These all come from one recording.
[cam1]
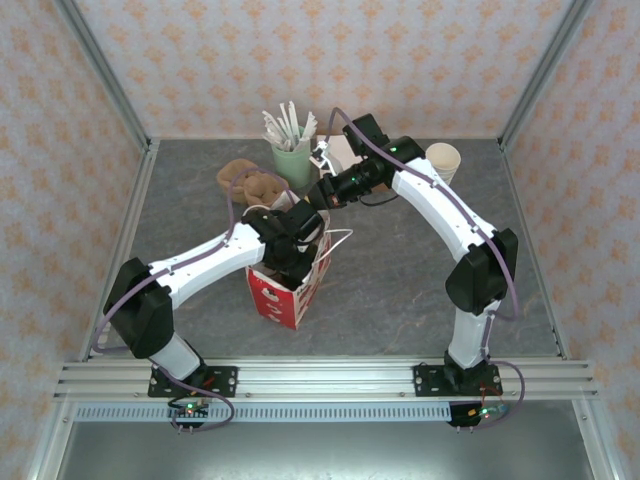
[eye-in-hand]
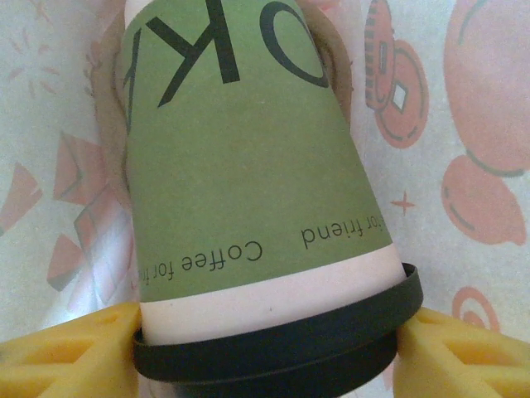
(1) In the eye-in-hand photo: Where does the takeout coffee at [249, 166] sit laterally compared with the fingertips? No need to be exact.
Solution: 4 mm to the left or so.
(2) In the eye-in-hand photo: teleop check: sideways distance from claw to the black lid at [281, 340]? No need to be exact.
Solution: Approximately 3 mm to the right.
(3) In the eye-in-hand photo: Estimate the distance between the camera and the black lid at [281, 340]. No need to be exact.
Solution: Close to 65 mm.
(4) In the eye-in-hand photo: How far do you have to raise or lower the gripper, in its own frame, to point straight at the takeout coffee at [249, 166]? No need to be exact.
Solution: It's 46 mm up.
